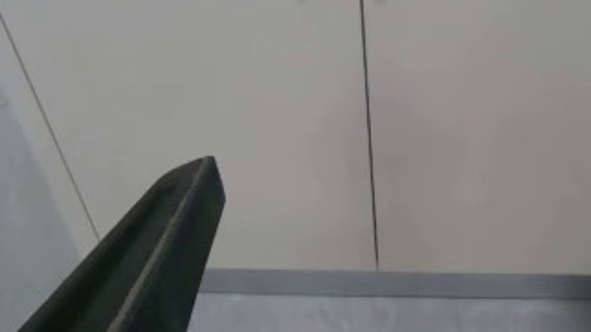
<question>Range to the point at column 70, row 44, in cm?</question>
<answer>75.0 centimetres</answer>
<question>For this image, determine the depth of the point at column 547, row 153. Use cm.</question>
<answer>71.3 centimetres</answer>
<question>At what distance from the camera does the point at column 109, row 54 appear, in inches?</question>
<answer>29.4 inches</answer>
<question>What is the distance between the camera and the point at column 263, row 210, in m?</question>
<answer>0.855 metres</answer>
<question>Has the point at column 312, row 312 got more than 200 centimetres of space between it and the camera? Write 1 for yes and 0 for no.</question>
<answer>0</answer>
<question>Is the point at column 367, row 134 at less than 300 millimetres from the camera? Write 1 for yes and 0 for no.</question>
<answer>0</answer>
